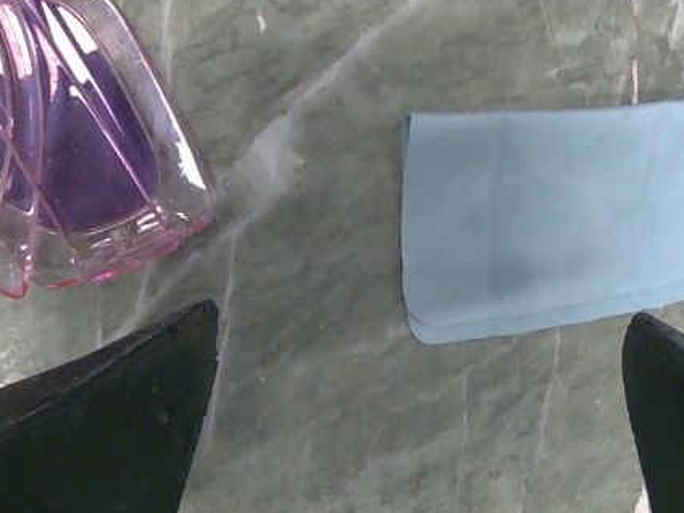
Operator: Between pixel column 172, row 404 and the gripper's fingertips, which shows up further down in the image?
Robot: pixel column 172, row 404
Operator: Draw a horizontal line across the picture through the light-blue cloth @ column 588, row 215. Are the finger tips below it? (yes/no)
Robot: yes
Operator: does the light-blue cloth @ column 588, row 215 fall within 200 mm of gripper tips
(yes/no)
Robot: yes
